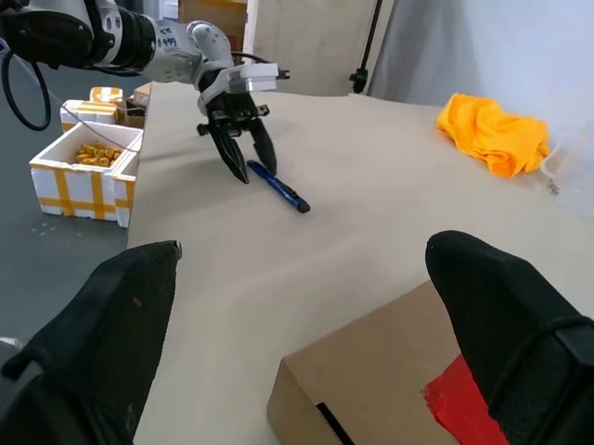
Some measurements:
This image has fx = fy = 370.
I'd like to know which is nearer the camera: the surface at (321,290) or the white foam crate near (84,163). surface at (321,290)
The white foam crate near (84,163) is how far from the surface at (369,416) (centimetres)? Leave out the unit. 164.5
Need depth of the surface at (369,416) from the camera. (Unit: centimetres) Leave out the unit. 15.9
What is the depth value of the surface at (462,327) (centimetres)? Leave out the unit. 8.3
Now determine: the surface at (236,112) or the surface at (289,361), which is farther from the camera? surface at (236,112)
Depth of the surface at (522,171) from the viewer (centimetres)? Leave out the unit. 61.6
Depth to the surface at (242,303), please. (Unit: centimetres) Leave out the unit. 28.1
